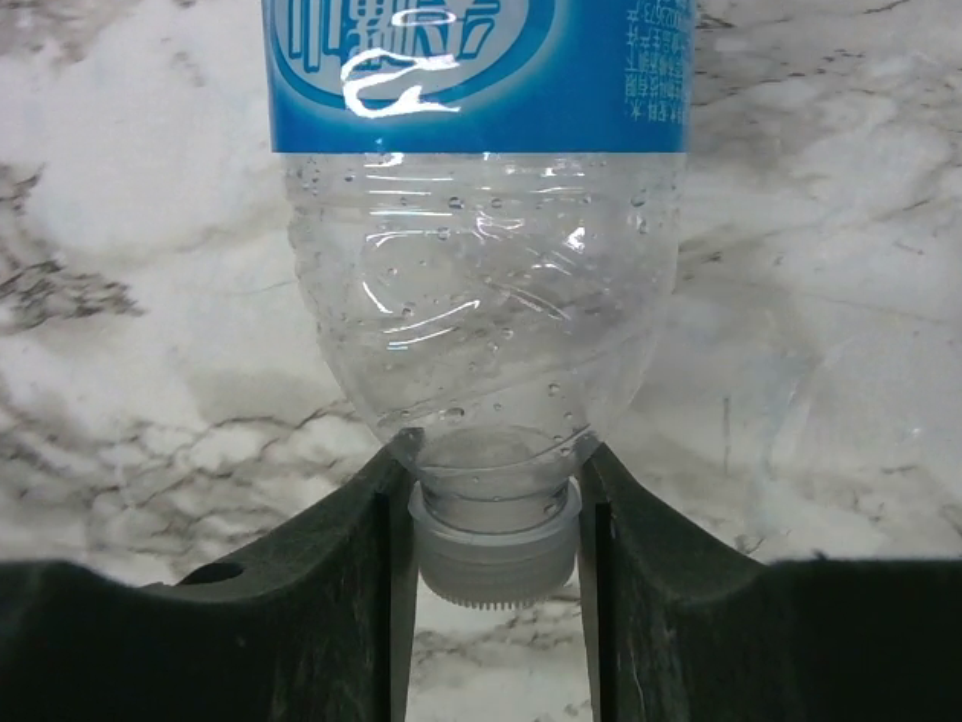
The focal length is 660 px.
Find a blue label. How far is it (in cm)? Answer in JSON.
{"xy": [408, 69], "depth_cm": 7.6}
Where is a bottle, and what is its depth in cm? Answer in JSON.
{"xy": [481, 107], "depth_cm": 7.7}
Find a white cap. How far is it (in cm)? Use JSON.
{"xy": [489, 570], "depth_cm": 11.0}
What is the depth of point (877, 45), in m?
0.15
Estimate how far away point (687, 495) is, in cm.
19.0
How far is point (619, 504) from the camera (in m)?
0.10
